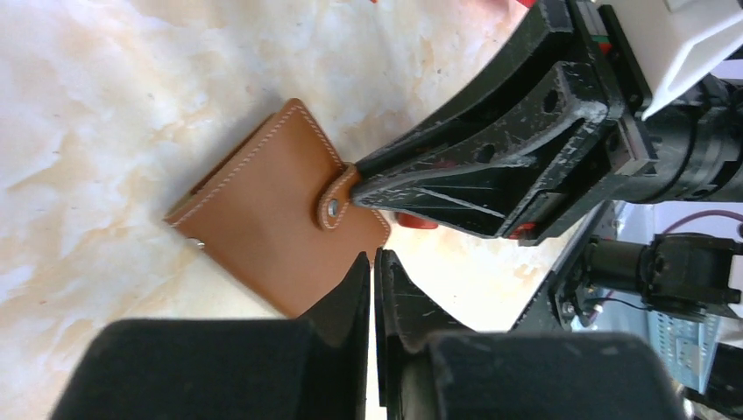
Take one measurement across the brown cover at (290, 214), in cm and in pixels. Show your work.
Real size: about 7.8 cm
Opposite edges: (228, 272), (344, 164)
Size in the image = sqrt((344 - 228)^2 + (272 - 164)^2) = 158 px
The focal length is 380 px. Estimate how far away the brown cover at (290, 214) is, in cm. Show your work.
Distance from the camera = focal length * real size / size in the image = 380 * 7.8 / 158 = 18.8 cm
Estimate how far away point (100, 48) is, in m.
0.141
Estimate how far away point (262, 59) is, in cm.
18.3
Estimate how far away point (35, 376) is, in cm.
13.8
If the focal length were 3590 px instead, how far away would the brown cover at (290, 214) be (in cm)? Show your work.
Distance from the camera = focal length * real size / size in the image = 3590 * 7.8 / 158 = 177.2 cm
